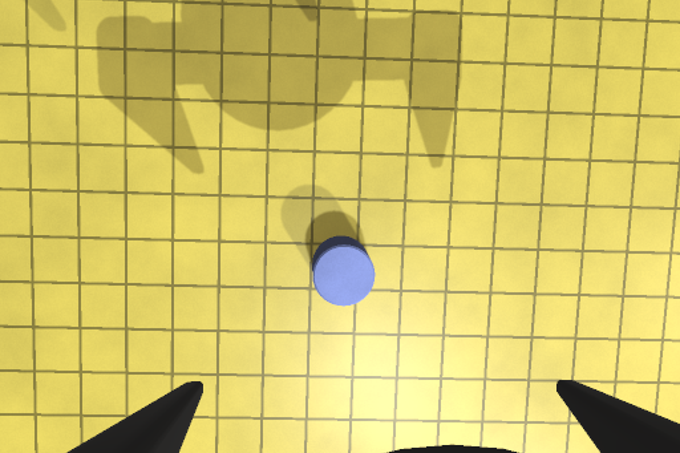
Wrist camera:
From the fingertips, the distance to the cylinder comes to 0.094 m.
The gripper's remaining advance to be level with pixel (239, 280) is 0.117 m.
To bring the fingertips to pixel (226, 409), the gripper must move 0.070 m to the left, 0.066 m down and 0.118 m forward.
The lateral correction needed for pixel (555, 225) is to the right.
